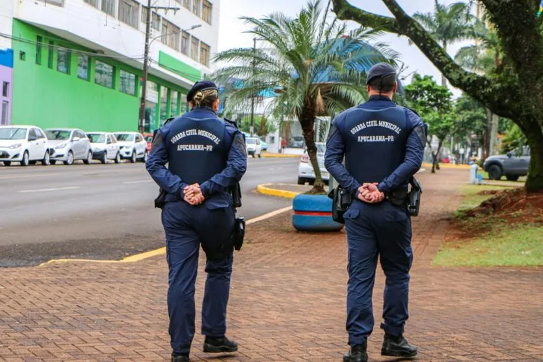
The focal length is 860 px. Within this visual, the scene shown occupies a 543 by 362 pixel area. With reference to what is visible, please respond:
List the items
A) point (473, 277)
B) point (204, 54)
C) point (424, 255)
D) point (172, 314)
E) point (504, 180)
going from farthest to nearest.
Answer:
point (204, 54), point (504, 180), point (424, 255), point (473, 277), point (172, 314)

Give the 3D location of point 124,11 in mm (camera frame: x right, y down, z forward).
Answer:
(-9300, -10740, 54406)

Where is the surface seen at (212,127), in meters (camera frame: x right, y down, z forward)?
(-0.37, -0.33, 5.39)

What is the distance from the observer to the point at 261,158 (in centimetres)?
6116

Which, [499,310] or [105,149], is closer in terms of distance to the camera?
[499,310]

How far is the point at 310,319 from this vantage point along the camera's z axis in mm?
7086

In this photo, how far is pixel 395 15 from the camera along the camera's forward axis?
1691 cm

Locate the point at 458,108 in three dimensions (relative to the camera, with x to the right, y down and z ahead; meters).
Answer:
(15.15, -5.91, 69.81)

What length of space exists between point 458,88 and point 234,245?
12091 mm

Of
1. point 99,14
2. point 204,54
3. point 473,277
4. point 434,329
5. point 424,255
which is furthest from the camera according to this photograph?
point 204,54

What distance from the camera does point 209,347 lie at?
5.59 metres

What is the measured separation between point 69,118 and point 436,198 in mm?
29411

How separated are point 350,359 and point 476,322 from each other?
2.22m

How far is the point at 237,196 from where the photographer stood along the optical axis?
18.2 feet

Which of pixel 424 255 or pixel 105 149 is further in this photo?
pixel 105 149

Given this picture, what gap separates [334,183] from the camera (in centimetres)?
1681

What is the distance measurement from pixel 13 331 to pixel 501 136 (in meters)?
65.0

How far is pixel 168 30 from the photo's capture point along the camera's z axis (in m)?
62.8

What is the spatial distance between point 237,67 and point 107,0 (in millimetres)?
36028

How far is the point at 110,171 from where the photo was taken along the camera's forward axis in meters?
31.2

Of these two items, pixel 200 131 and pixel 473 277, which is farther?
pixel 473 277

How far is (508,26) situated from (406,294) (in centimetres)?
1019

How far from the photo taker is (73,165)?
37.5 m
